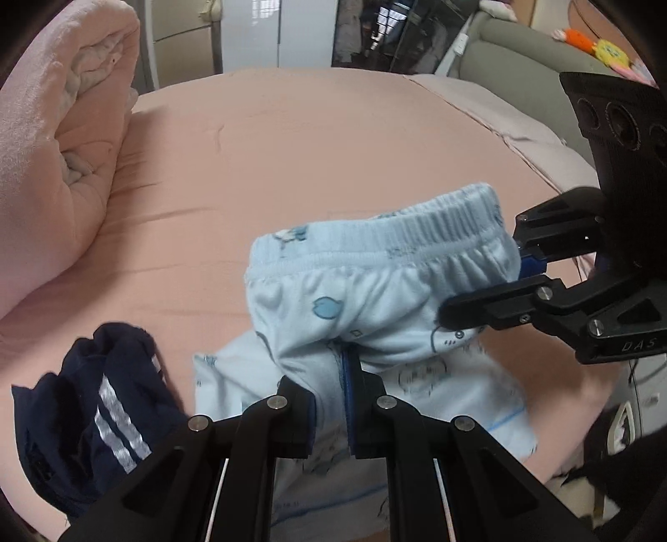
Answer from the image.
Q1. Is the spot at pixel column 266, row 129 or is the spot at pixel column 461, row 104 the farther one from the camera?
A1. The spot at pixel column 461, row 104.

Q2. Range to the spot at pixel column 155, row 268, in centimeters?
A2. 23.9 cm.

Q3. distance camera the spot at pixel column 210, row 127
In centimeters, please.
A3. 43.1 cm.

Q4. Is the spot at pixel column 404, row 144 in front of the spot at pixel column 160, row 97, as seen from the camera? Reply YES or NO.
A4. YES.

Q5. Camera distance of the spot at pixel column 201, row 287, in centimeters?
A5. 23.3 cm.

